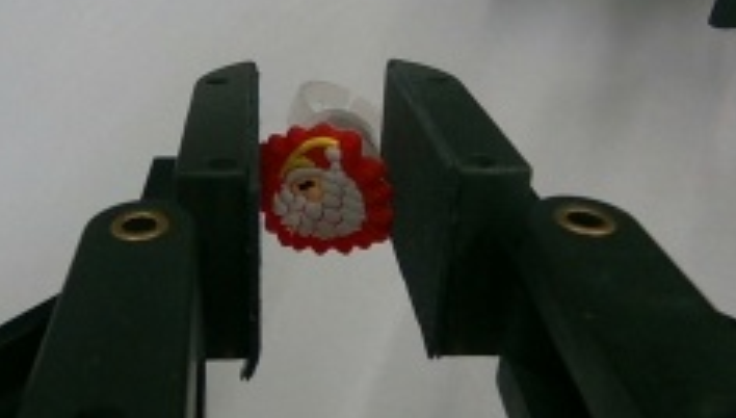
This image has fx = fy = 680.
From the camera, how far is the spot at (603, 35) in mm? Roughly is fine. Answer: Approximately 257 millimetres.
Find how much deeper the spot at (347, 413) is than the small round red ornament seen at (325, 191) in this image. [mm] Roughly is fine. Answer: Around 73 millimetres deeper.
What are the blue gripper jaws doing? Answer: The jaws are dark green or black, not blue.
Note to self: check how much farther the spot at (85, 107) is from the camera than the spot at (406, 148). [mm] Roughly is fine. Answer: 106 millimetres.
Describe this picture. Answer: A dark two-jaw gripper holds a small red scalloped item with a bearded Santa face on it, against a plain pale background.
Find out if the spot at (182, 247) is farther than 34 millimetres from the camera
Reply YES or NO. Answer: YES
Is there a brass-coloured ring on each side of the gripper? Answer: Yes, one on each side.
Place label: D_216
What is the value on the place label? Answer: The place label is D_216.
